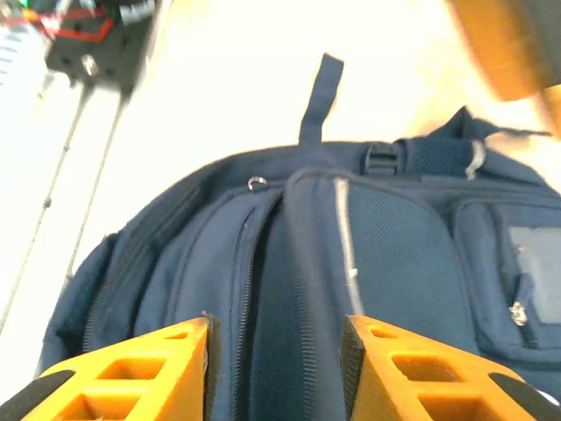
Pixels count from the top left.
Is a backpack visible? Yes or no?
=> Yes
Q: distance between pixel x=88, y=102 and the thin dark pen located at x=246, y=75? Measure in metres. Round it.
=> This image doesn't seem to have a thin dark pen in it.
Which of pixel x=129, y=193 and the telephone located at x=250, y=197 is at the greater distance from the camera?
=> No telephone in view, so I can't say.
